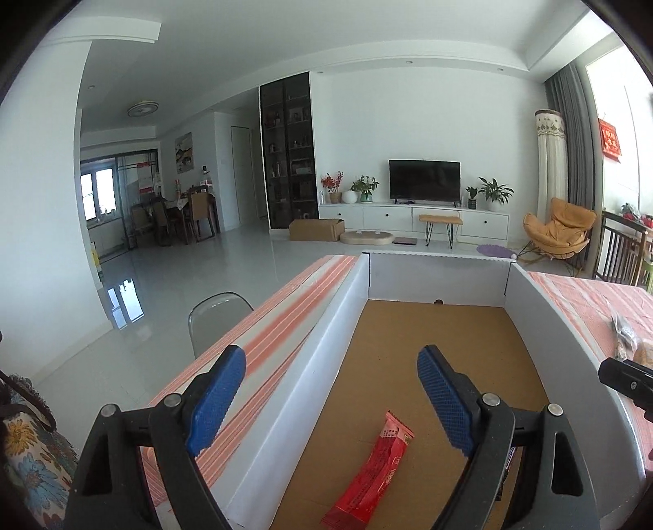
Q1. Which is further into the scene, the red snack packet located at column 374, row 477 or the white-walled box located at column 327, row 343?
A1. The white-walled box is further away.

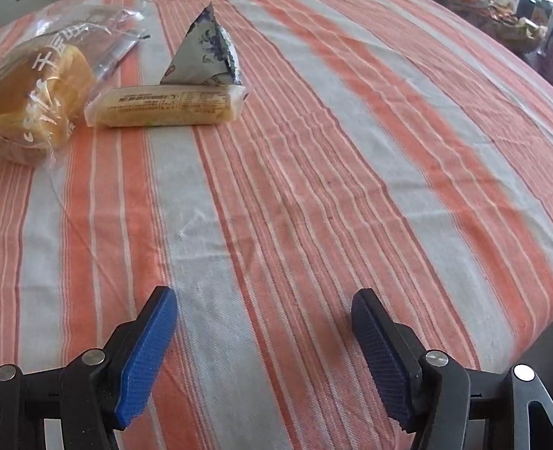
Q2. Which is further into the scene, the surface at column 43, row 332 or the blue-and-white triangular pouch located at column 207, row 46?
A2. The blue-and-white triangular pouch located at column 207, row 46 is further away.

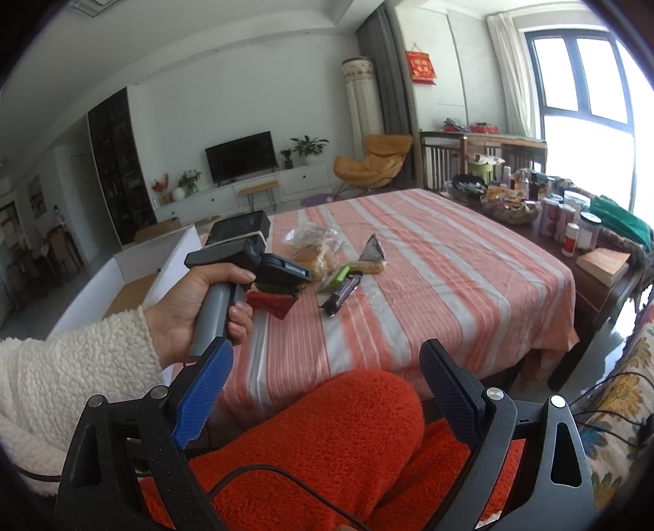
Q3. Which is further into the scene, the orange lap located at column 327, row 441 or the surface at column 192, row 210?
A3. The surface at column 192, row 210 is further away.

